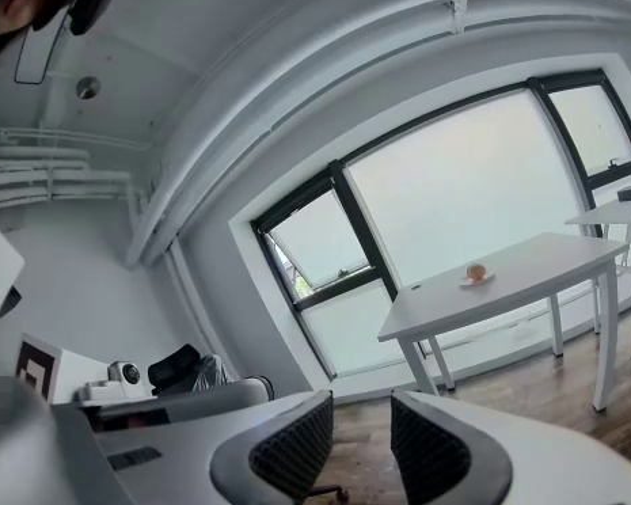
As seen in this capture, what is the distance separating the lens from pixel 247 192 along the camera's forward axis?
1.564 meters

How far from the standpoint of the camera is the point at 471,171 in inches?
44.64

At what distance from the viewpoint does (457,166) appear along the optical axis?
1.175 metres

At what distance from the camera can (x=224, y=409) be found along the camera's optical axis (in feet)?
0.309

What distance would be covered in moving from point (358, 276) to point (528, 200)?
4.503ft

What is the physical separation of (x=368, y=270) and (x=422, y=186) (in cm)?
72.3

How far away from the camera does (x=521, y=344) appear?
815mm

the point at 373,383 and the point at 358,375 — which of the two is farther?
the point at 358,375

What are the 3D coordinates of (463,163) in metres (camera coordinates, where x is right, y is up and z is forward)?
(0.972, 0.659, 1.155)

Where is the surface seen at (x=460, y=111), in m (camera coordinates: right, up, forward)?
(0.947, 1.048, 1.111)

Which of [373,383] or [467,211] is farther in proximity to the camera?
[373,383]

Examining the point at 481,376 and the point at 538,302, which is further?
the point at 538,302

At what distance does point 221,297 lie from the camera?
185.2cm

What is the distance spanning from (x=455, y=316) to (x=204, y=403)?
0.611 m

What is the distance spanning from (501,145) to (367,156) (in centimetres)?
97.3

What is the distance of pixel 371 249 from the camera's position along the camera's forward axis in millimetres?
1431

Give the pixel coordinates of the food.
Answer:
[476,272]

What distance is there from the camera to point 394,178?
1389 mm
